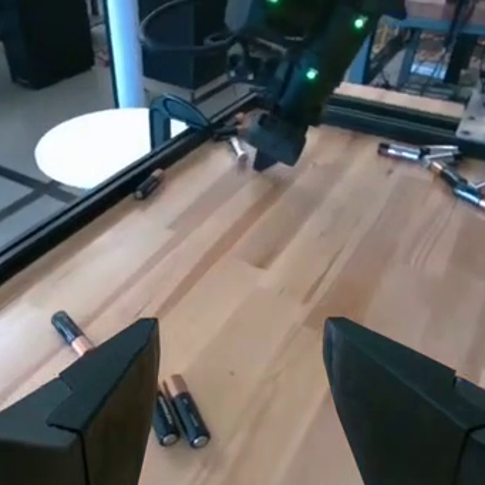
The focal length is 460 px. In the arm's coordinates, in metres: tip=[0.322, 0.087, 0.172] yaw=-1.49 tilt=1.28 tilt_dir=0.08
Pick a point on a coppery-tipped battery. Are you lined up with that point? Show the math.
Coppery-tipped battery: pixel (71, 334)
Going straight down, the gripper lands: below the picture
Gap right in the picture ≈ -0.110 m
Gap up in the picture ≈ 0.161 m
Picture right, in the arm's axes = (cos(yaw), sin(yaw)) = (cos(-1.49), sin(-1.49)) = (0.081, -0.997)
Picture up, in the arm's axes = (-sin(yaw), cos(yaw)) = (0.997, 0.081)
Move = gap right · picture right + gap up · picture up = -0.110 · (0.081, -0.997) + 0.161 · (0.997, 0.081) = (0.152, 0.123) m
Goal = tip + move = (0.322, 0.087) + (0.152, 0.123) = (0.474, 0.210) m
Distance to move = √(0.152² + 0.123²) = 0.196 m
Lined up (within 0.02 m)? 0.196 ≥ 0.02, so no
